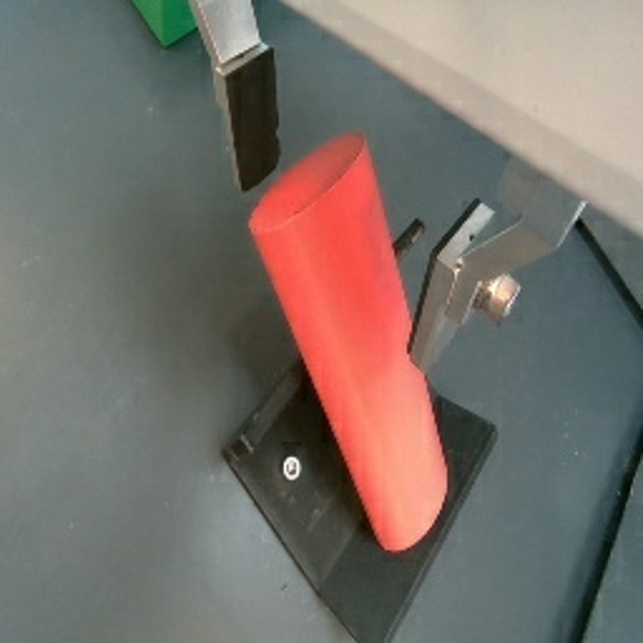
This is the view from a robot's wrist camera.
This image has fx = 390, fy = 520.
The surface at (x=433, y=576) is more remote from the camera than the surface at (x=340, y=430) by 0.065 metres.
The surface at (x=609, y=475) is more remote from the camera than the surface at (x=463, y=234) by 0.190 metres.
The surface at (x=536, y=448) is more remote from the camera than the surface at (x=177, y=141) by 0.039 metres.
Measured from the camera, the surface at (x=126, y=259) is 0.220 metres away.
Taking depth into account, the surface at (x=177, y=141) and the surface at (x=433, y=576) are 0.257 metres apart.
